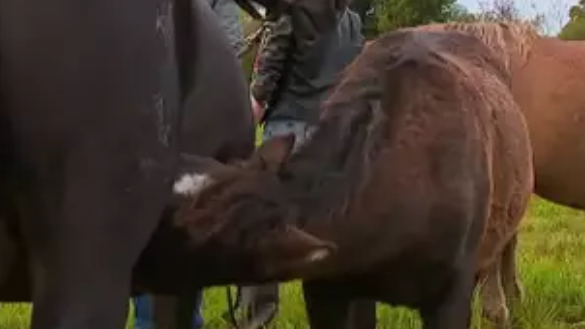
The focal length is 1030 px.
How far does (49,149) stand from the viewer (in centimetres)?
189

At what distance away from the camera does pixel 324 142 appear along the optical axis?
2.64 meters

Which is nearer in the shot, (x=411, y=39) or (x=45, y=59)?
(x=45, y=59)

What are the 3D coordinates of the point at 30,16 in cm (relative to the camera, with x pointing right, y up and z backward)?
(-48, 27, -188)

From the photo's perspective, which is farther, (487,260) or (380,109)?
(487,260)

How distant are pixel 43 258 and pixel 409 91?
1.41 metres

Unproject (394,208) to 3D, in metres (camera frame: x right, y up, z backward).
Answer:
(0.27, -0.12, -2.76)

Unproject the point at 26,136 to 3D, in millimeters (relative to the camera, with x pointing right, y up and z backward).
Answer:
(-491, 52, -1889)

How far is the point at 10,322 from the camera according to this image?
17.1 feet

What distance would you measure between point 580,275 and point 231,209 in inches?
184

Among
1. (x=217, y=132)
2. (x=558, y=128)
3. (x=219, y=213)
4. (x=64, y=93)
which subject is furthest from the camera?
(x=558, y=128)

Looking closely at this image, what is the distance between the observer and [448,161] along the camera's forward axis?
2956mm

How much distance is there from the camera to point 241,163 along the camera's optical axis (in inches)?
96.5

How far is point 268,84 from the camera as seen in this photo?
210 inches

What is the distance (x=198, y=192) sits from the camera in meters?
2.22

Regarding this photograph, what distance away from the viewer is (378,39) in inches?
130

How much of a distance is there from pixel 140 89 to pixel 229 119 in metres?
0.86

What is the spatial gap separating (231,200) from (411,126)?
794 millimetres

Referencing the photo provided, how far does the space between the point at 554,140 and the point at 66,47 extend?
448 cm

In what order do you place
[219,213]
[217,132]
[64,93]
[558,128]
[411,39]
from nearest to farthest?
[64,93] < [219,213] < [217,132] < [411,39] < [558,128]

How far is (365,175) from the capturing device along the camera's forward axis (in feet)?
8.83

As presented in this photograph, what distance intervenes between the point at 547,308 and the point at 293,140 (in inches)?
142

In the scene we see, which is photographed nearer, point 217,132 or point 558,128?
point 217,132
